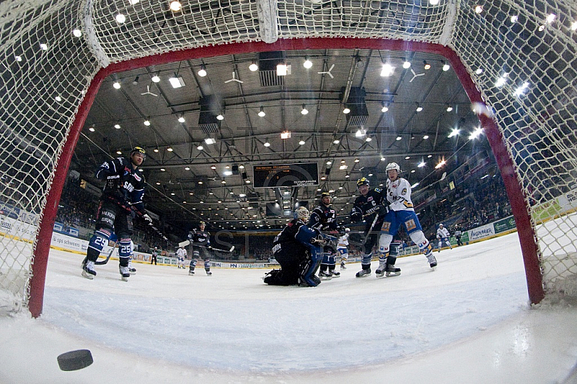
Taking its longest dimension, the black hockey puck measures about 9 cm.
